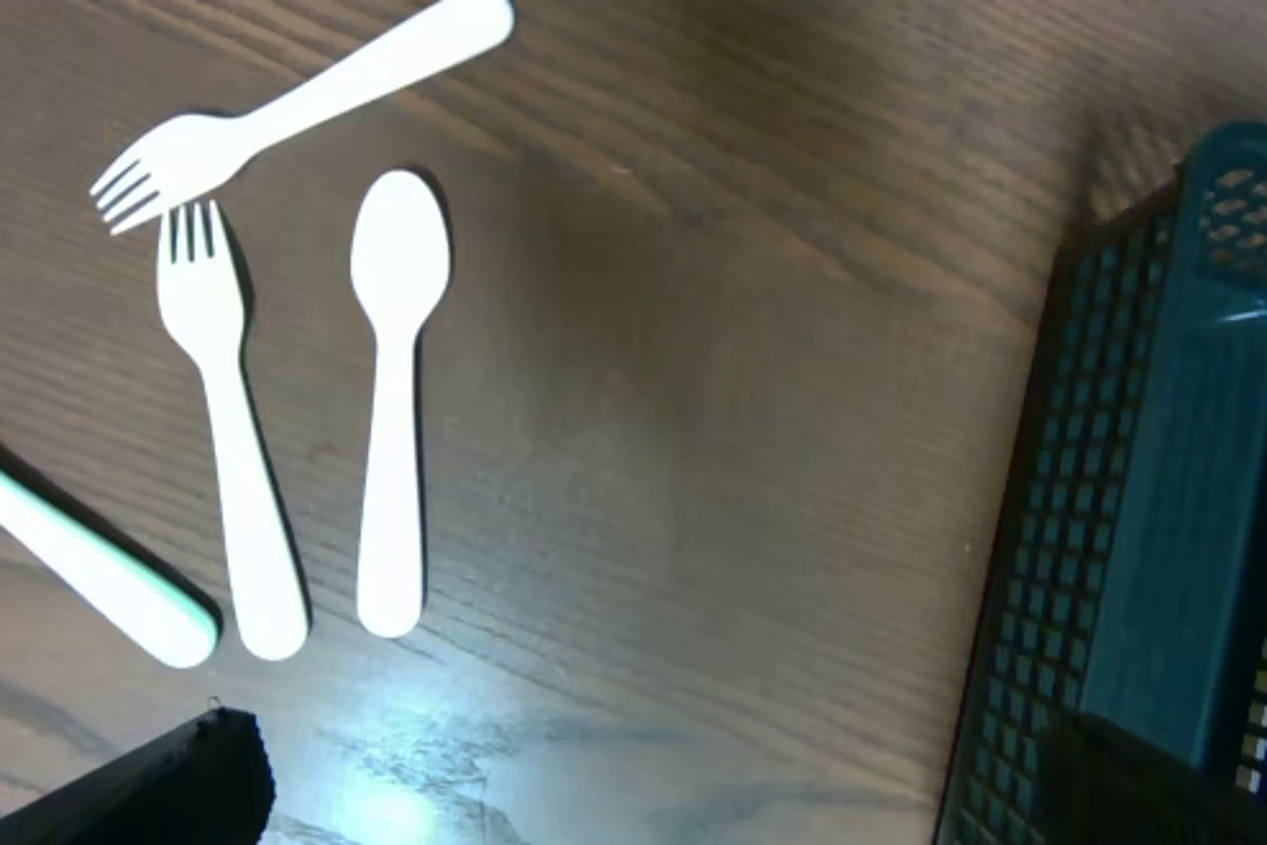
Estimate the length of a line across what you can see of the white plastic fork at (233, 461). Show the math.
Physical span ≈ 16.2 cm
Edge pixels: (182, 208), (274, 660)
Apparent span = √((274 − 182)² + (660 − 208)²) = 461 px
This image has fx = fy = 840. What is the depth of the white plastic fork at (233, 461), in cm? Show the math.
Depth = focal length × physical span / apparent span = 840 × 16.2 / 461 = 29.5 cm
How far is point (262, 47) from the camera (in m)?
0.294
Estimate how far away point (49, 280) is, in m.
0.286
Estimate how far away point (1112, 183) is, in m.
0.328
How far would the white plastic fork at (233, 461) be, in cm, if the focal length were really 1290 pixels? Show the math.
Depth = focal length × physical span / apparent span = 1290 × 16.2 / 461 = 45.3 cm
